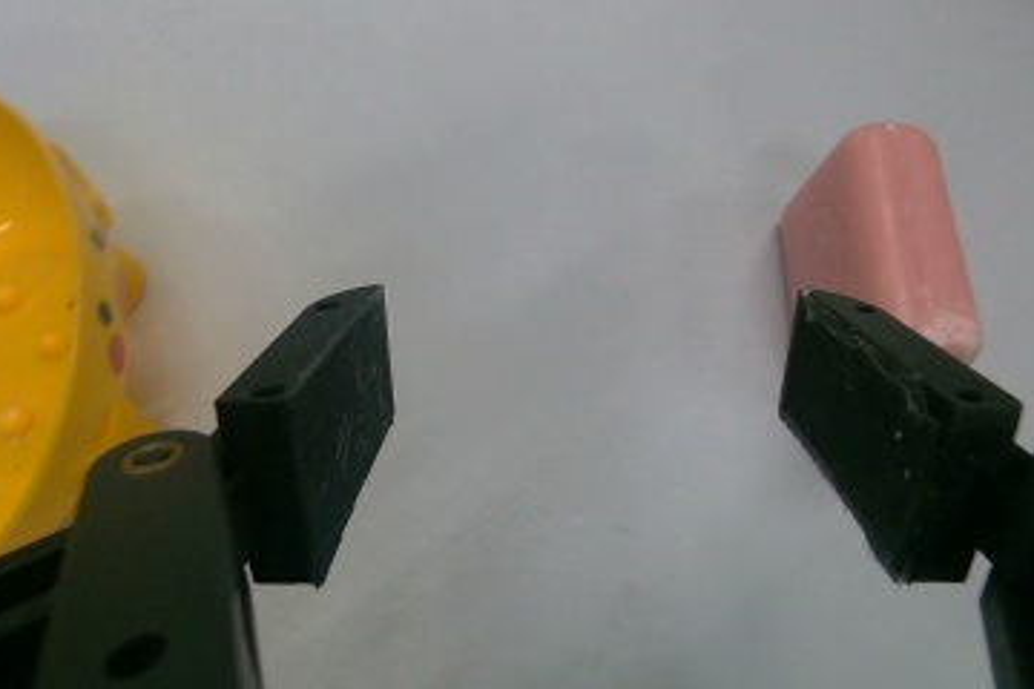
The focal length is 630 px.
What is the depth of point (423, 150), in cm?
22.9
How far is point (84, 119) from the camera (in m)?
0.22
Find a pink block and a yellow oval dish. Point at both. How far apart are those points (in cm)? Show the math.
Pink block: pixel (871, 251), depth: about 17.0 cm
Yellow oval dish: pixel (38, 279), depth: about 17.2 cm
Gap across the image: about 23.1 cm
Depth gap = 17.2 - 17.0 = 0.2 cm
Total distance = sqrt(gap across the image^2 + depth gap^2) = sqrt(23.1^2 + 0.2^2) = 23.1 cm
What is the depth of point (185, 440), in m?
0.07
